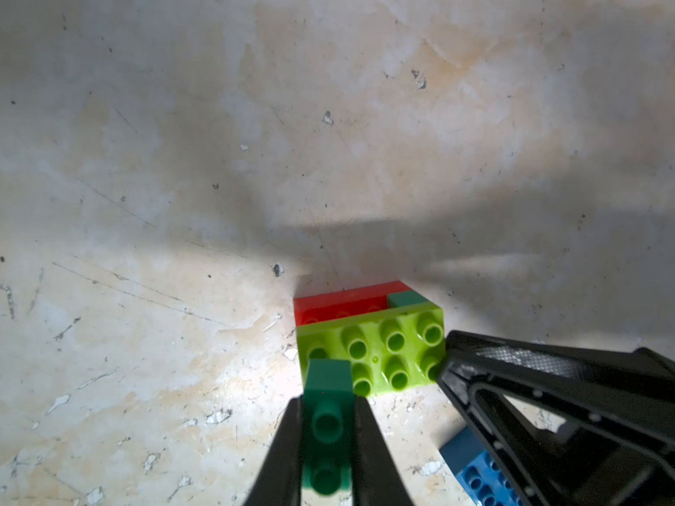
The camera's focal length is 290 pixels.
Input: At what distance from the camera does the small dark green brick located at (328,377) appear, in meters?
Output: 0.090 metres
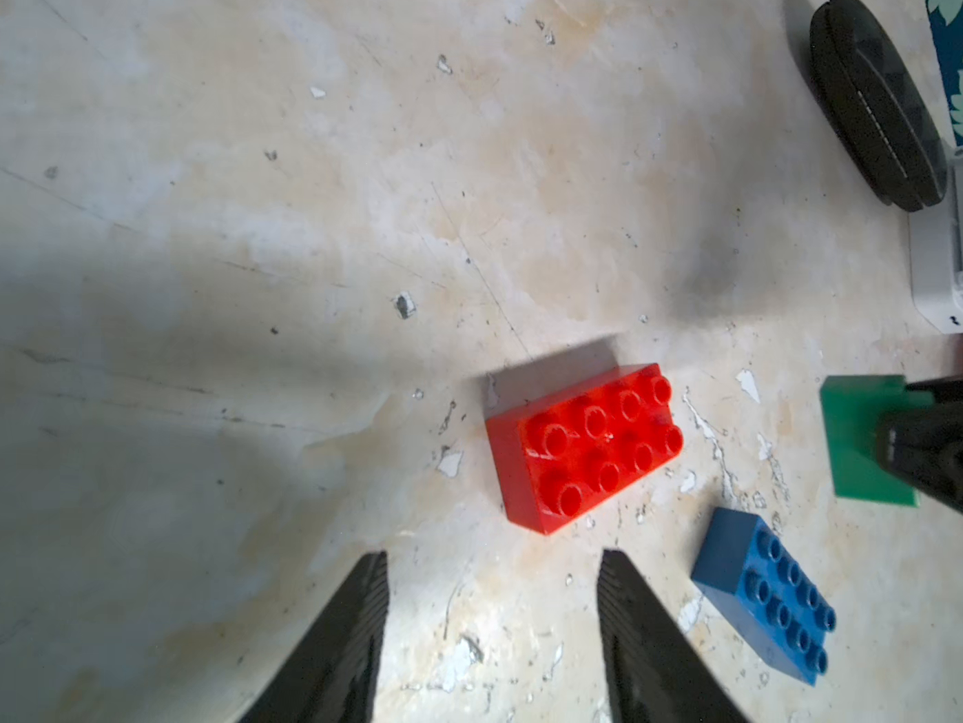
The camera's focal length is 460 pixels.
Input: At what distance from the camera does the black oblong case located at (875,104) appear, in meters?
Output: 0.302 metres
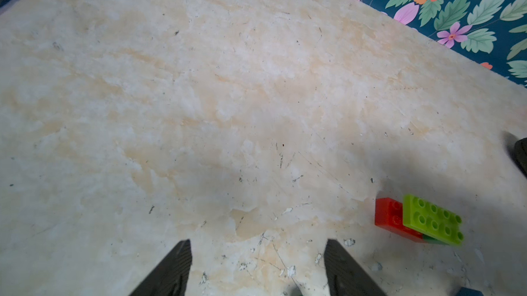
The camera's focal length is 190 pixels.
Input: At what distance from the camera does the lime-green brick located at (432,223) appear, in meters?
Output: 0.205 metres
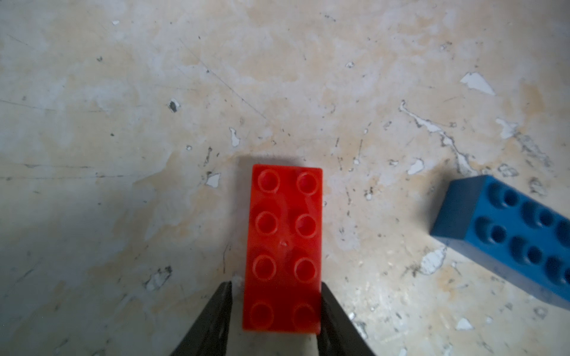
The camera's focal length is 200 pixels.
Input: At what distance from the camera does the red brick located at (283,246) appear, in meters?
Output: 0.083 metres
